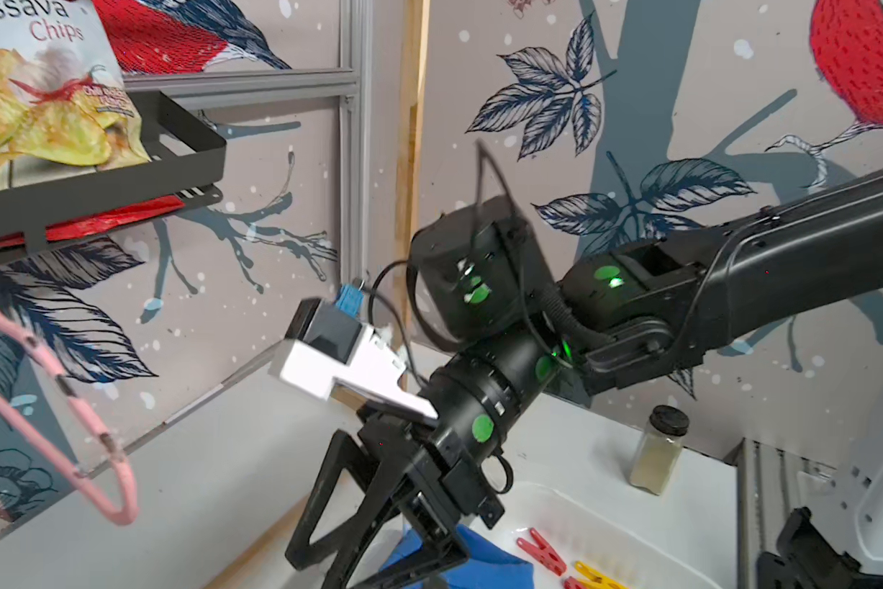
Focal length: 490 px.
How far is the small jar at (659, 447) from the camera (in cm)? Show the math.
True size ≈ 10.8 cm
Edges: (645, 489), (674, 408)
Size in pixels = √((674 − 645)² + (489 − 408)²) = 86 px
Depth = focal length × true size / size in pixels = 490 × 10.8 / 86 = 61.5 cm
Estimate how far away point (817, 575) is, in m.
0.424
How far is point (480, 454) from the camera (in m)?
0.277
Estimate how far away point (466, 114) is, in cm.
77.9
